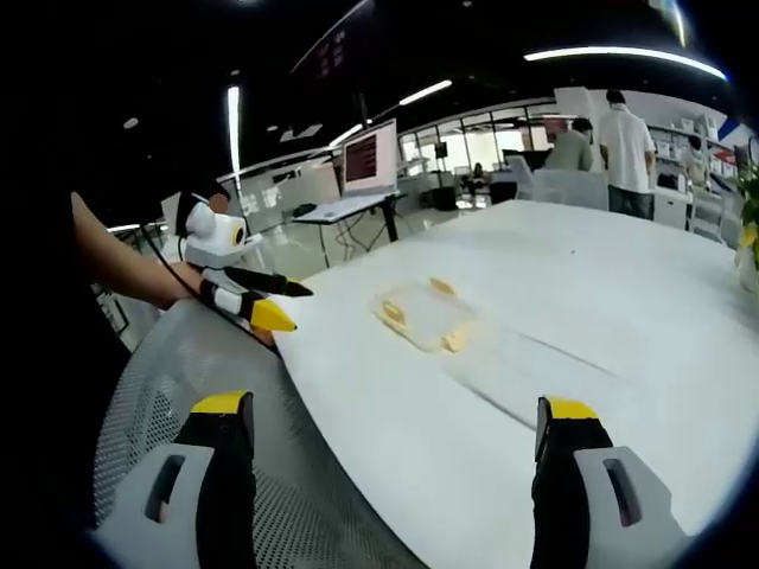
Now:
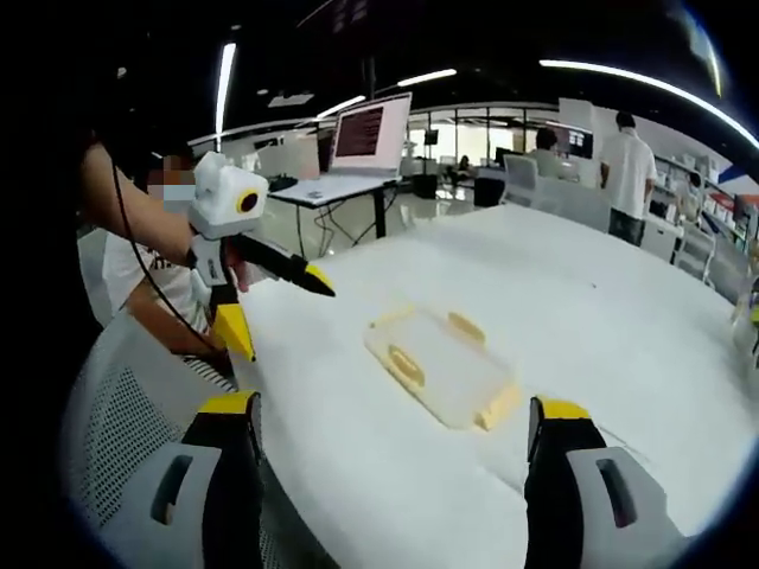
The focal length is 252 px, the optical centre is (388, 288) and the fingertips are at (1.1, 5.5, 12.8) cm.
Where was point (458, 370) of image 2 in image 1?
[434, 315]
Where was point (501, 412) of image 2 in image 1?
[465, 338]
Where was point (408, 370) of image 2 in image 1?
[394, 315]
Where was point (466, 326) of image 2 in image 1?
[442, 286]
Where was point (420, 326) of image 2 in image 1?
[410, 292]
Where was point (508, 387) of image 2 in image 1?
[472, 320]
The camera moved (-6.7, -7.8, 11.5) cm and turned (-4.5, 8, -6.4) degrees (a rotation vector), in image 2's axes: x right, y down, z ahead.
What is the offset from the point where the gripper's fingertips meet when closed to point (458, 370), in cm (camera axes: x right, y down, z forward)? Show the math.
Match in image 1: (434, 315)
Lens distortion: too large to triangulate
Depth ≈ 27.0 cm
Right of the camera ≈ 8.0 cm
Down from the camera ≈ 9.4 cm
Offset = (right, down, depth) - fingertips = (8.0, 9.4, 27.0) - (1.1, 5.5, 12.8) = (6.9, 3.9, 14.2) cm
If I closed now, would that point be between the fingertips? no
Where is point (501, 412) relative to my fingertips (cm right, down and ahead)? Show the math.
Match in image 1: (465, 338)
Lens distortion: too large to triangulate
Depth ≈ 21.2 cm
Right of the camera ≈ 11.3 cm
Down from the camera ≈ 12.5 cm
Offset = (right, down, depth) - fingertips = (11.3, 12.5, 21.2) - (1.1, 5.5, 12.8) = (10.2, 7.0, 8.4) cm
If I closed now, would that point be between the fingertips? no
